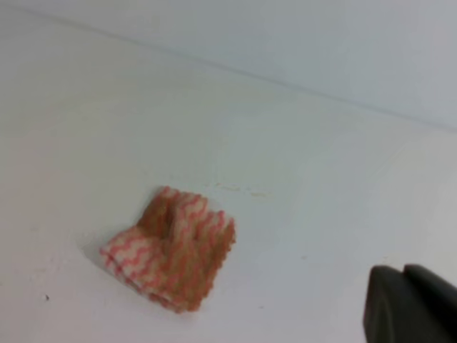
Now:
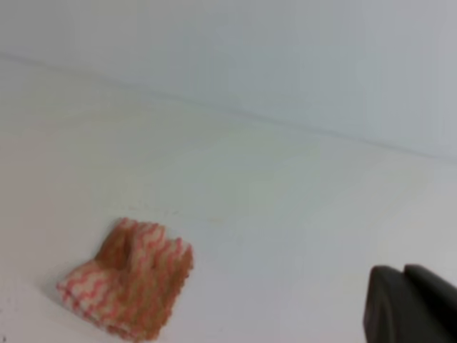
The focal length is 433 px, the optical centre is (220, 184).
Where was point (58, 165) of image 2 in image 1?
[101, 129]
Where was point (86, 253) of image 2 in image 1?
[128, 219]
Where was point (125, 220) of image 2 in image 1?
[167, 189]
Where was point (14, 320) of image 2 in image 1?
[58, 281]
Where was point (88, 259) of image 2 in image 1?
[130, 225]
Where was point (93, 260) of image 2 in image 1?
[136, 227]
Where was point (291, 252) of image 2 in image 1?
[336, 232]
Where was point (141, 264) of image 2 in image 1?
[183, 235]
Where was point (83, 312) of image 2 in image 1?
[126, 278]
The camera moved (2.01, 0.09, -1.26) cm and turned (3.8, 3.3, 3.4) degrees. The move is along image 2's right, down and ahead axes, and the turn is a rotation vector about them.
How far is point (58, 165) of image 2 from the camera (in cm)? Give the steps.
In image 1: (101, 129)
Lens distortion: small
Corrected for the turn = (101, 129) rotated by (-3.8, -3.3, -3.4) degrees = (72, 165)
Shift in x = 72 - 58 = 14 px
Pixels from centre = 72 - 220 = -148 px
Depth = (focal length · move right - pixels from centre · move ahead) / shift = (433 · 2.01 - (-148) · (-1.26)) / 14 = (870.33 - 186.48) / 14 = 683.85 / 14 = 48.8 cm
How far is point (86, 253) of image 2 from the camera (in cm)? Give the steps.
In image 1: (128, 219)
Lens distortion: small
Corrected for the turn = (128, 219) rotated by (-3.8, -3.3, -3.4) degrees = (104, 255)
Shift in x = 104 - 86 = 18 px
Pixels from centre = 104 - 220 = -116 px
Depth = (focal length · move right - pixels from centre · move ahead) / shift = (433 · 2.01 - (-116) · (-1.26)) / 18 = (870.33 - 146.16) / 18 = 724.17 / 18 = 40.2 cm
